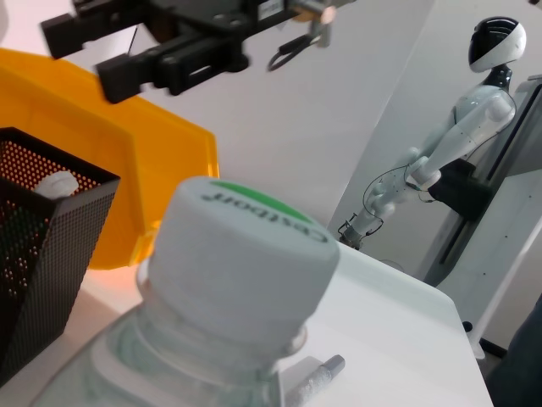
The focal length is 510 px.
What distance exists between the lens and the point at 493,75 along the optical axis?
1.894 m

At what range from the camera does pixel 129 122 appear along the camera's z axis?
494mm

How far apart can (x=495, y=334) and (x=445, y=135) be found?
1.369 metres

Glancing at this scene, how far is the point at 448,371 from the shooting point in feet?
1.676

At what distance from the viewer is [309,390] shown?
1.172 feet

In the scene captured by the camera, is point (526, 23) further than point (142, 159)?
Yes

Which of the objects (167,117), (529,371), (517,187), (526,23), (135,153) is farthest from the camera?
(526,23)

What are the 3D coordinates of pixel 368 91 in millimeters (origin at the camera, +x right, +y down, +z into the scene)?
(155, -172, 776)

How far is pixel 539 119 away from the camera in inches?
71.45

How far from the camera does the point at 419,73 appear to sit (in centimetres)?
232.5

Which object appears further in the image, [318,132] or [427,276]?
[427,276]

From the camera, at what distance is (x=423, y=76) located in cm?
232.5

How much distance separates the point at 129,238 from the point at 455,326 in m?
0.444

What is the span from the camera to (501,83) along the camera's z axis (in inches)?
73.83

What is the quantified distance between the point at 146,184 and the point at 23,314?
0.824 ft

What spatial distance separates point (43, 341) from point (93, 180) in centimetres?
9.7

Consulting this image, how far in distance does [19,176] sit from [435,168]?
1665mm

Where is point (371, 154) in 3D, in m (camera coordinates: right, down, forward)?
(0.500, -0.240, 2.434)

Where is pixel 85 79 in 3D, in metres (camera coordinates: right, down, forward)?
(-0.175, -0.123, 0.508)

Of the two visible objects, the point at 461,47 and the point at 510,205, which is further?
the point at 461,47

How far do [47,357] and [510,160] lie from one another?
186.7cm

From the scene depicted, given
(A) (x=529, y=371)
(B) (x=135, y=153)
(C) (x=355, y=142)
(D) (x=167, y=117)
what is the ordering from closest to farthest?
(B) (x=135, y=153), (D) (x=167, y=117), (C) (x=355, y=142), (A) (x=529, y=371)

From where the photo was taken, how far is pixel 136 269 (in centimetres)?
44.2
